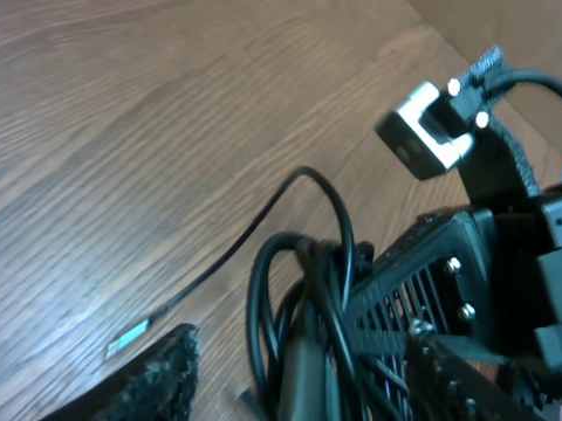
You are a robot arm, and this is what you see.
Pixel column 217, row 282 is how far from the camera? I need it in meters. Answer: 0.328
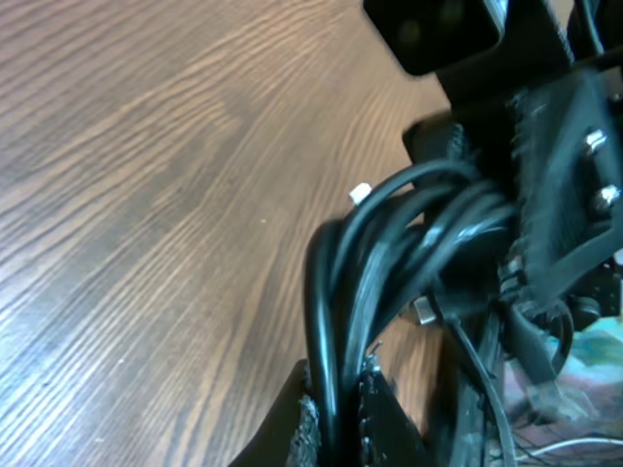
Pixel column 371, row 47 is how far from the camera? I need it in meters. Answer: 0.633
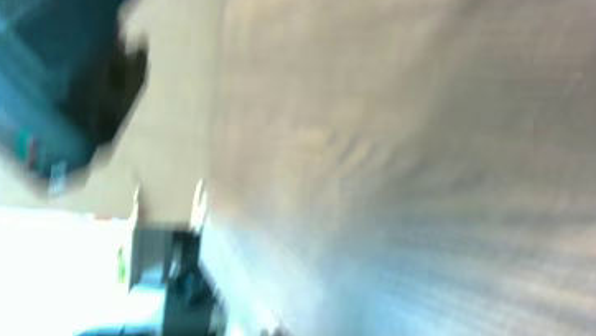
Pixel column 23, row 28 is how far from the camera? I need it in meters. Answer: 0.103
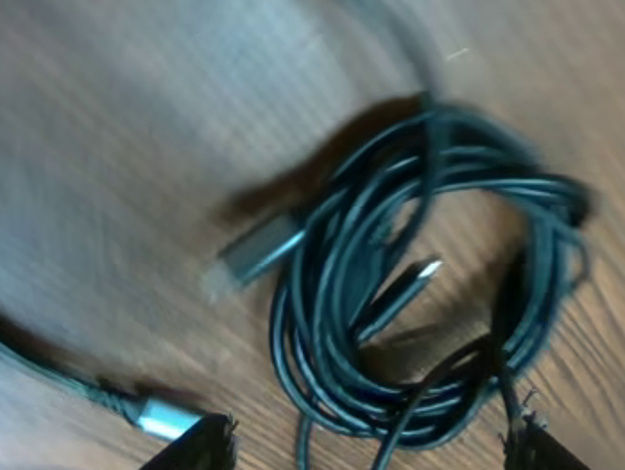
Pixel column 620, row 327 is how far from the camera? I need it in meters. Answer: 0.245
